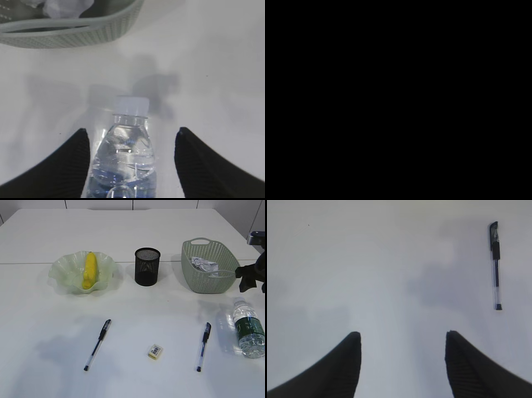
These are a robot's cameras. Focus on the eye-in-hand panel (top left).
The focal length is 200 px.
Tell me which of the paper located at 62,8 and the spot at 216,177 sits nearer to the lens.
The spot at 216,177 is closer.
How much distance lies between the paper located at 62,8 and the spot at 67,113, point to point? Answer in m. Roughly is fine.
Around 0.10 metres, point to point.
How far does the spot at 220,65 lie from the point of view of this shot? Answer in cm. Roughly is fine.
22 centimetres.
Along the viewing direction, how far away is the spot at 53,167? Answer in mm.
Roughly 77 millimetres from the viewpoint.
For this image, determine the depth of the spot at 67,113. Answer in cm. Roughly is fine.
Depth: 22 centimetres.
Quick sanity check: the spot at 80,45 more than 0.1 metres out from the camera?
Yes.
